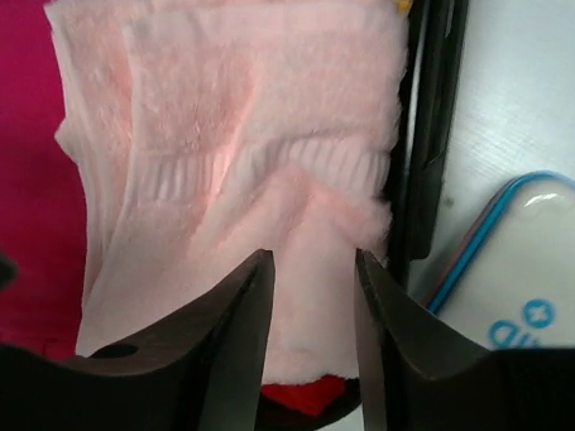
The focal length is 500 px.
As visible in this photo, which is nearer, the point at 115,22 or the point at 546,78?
the point at 115,22

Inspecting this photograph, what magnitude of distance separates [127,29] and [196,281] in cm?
11.4

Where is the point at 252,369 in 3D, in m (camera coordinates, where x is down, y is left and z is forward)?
(0.035, 0.008, 0.114)

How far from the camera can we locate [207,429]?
0.247 feet

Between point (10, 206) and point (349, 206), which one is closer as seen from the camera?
point (349, 206)

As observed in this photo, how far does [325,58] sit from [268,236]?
83 mm

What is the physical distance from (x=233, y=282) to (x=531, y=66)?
0.271 meters

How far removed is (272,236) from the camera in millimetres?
229

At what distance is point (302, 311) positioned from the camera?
235 millimetres

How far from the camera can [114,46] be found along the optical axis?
0.219m

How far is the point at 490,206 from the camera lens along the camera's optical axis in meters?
0.267

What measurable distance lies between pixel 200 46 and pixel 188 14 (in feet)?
0.046

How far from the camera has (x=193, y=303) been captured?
0.103 m

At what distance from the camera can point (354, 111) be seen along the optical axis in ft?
0.694

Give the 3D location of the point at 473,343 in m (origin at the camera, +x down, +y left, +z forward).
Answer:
(0.021, -0.031, 0.079)

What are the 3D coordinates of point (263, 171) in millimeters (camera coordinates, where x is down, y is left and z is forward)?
(-20, 10, 221)

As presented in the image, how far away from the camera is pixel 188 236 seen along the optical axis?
0.233 metres

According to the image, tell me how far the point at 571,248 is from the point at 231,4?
19.9 centimetres

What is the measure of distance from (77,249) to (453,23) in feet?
0.696

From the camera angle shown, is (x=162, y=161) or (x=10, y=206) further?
(x=10, y=206)

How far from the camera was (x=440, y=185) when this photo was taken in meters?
0.239
